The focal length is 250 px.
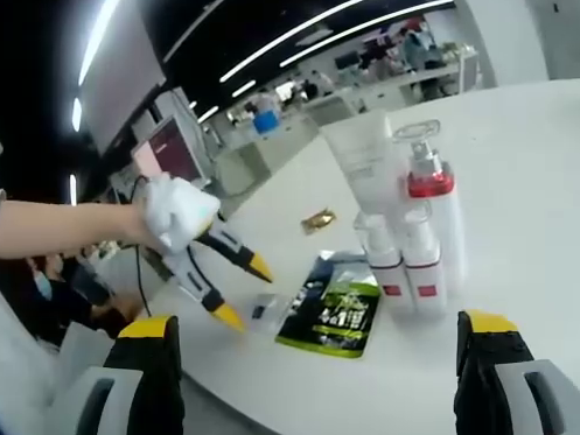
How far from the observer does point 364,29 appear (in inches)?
128.50

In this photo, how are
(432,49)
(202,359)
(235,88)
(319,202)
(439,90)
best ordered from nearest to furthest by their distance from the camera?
1. (202,359)
2. (319,202)
3. (439,90)
4. (432,49)
5. (235,88)

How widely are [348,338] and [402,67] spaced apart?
4358mm

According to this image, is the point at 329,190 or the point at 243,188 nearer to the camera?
the point at 329,190

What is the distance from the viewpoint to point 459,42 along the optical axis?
8.738 feet

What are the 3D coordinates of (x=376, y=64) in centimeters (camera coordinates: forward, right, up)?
(344.2, 140.9, 261.3)

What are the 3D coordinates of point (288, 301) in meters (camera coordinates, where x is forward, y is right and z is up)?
(0.327, -0.003, -0.115)

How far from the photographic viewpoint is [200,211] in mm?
233

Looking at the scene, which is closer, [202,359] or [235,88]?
[202,359]

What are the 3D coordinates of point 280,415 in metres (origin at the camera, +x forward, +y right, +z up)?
(0.184, -0.015, -0.193)

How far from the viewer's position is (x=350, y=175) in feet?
0.667

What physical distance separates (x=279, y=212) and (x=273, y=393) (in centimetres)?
44.5

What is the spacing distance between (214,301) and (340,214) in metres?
0.281

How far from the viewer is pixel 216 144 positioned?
157.48 inches

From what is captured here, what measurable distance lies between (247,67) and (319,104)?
9.606 feet

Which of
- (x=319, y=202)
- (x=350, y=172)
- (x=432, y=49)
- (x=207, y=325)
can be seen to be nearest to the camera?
(x=350, y=172)

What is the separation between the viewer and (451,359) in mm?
150

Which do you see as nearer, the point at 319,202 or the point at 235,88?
the point at 319,202

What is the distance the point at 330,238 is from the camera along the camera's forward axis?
406 millimetres

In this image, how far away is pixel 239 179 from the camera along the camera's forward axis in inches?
147.05

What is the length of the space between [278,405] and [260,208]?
566 millimetres

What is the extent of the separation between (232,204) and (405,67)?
355.4 centimetres

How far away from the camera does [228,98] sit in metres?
4.408
